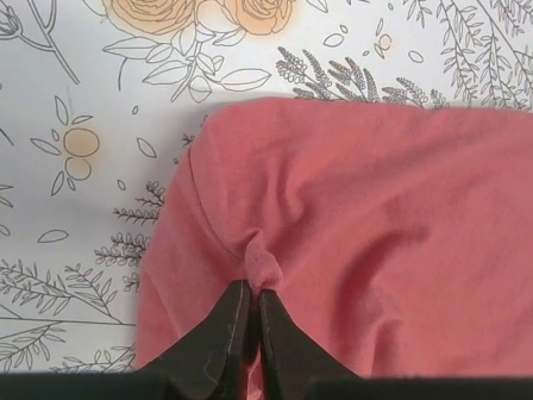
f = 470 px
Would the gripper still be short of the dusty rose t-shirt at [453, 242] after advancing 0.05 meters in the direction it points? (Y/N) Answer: Y
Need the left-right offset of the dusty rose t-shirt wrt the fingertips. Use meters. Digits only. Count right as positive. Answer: 0.098
